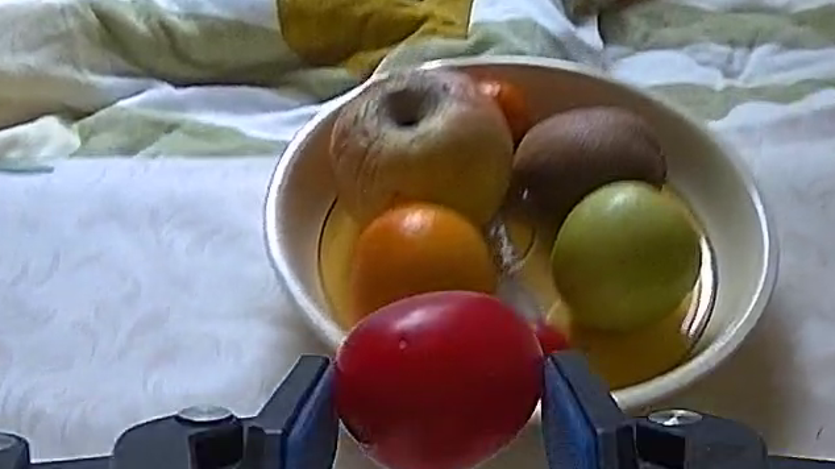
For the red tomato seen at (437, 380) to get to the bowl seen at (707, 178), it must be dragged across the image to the right.
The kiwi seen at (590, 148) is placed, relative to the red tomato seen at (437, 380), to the right in this shot.
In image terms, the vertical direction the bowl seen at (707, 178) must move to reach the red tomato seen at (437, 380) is down.
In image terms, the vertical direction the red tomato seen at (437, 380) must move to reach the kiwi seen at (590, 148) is up.
